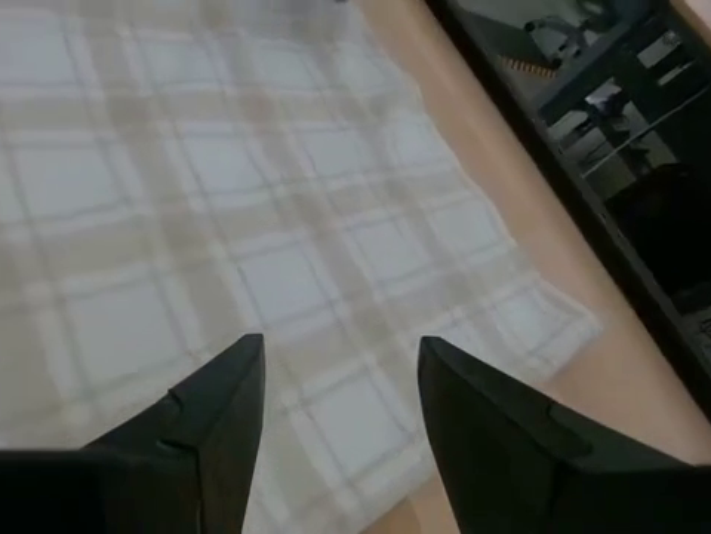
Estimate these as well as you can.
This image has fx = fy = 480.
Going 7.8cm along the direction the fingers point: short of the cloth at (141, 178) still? yes
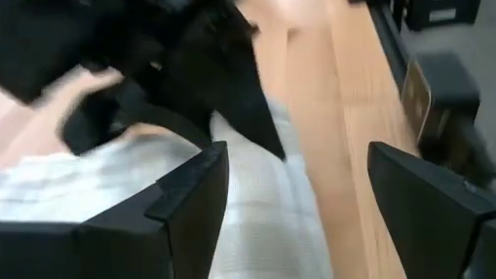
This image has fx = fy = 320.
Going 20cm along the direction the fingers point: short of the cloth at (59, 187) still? no
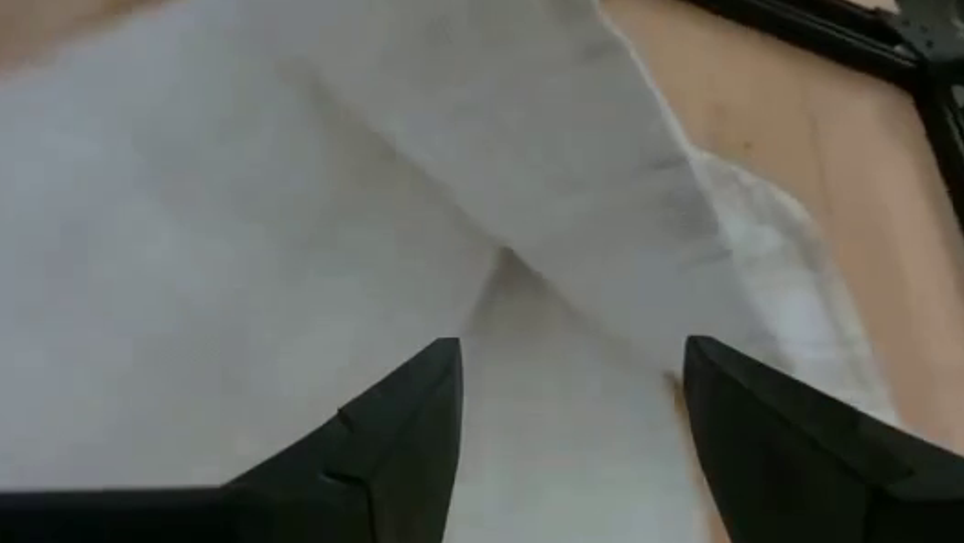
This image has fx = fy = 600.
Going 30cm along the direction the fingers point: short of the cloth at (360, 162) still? no
